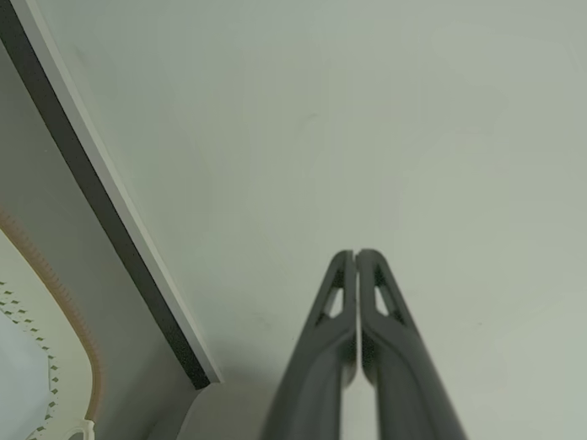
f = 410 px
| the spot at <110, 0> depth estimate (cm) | 54.2 |
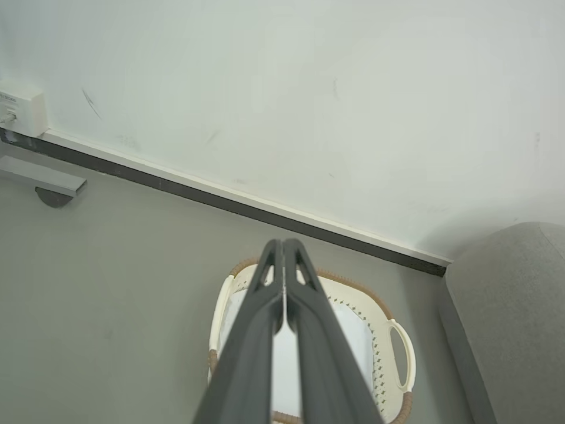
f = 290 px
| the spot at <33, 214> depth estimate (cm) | 57.0 |
